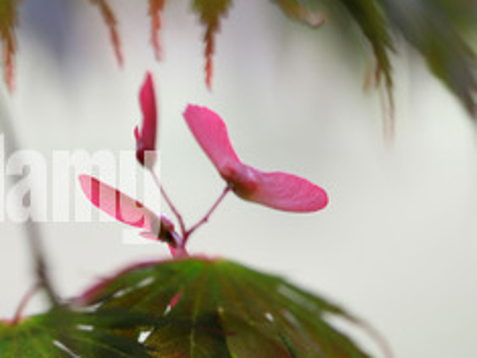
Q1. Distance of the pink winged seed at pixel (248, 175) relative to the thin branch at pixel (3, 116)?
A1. approx 69 mm

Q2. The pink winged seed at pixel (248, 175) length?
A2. Approximately 28 mm.

